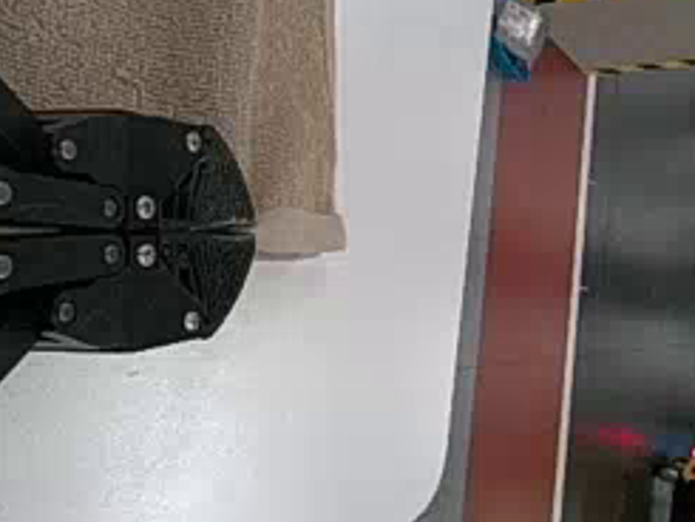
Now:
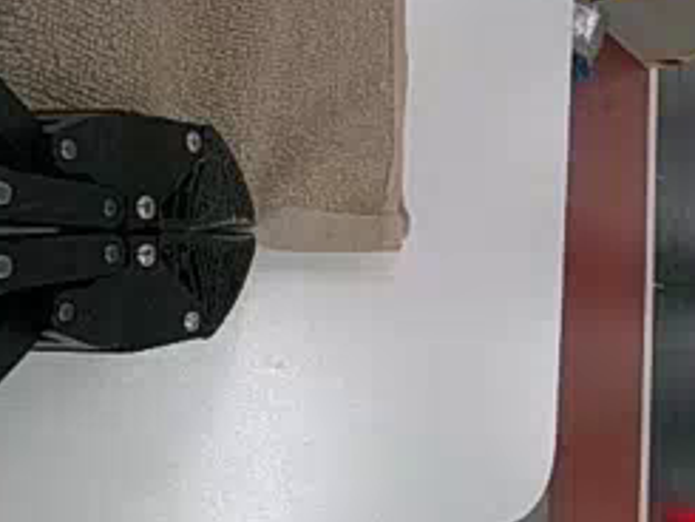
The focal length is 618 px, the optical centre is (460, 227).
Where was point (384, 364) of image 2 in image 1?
[265, 363]
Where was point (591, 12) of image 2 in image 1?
[533, 16]
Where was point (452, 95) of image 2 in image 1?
[358, 91]
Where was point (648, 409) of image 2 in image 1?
[567, 408]
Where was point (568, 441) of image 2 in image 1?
[488, 437]
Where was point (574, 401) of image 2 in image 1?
[495, 398]
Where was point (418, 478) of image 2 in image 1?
[297, 480]
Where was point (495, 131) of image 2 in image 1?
[402, 131]
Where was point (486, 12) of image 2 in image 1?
[400, 10]
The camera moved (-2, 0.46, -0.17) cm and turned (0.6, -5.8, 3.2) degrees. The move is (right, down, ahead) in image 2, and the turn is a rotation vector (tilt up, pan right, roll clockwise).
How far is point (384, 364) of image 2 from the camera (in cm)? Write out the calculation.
Match in image 1: (265, 363)
Lens distortion: small
Without the rotation = (265, 363) rotated by (-0.6, 5.8, -3.2) degrees = (339, 375)
Parallax in x = 339 - 384 = -45 px
Pixels from centre = 339 - 460 = -121 px
Depth = (focal length · move right - pixels from centre · move ahead) / parallax = (618 · (-2) - (-121) · (-0.17)) / (-45) = (-1236 - 20.57) / (-45) = -1256.57 / (-45) = 27.9 cm
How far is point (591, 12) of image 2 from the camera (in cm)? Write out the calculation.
Match in image 1: (533, 16)
Lens distortion: small
Without the rotation = (533, 16) rotated by (-0.6, 5.8, -3.2) degrees = (585, 14)
Parallax in x = 585 - 591 = -6 px, too small to triangulate
Depth ≈ 203.5 cm
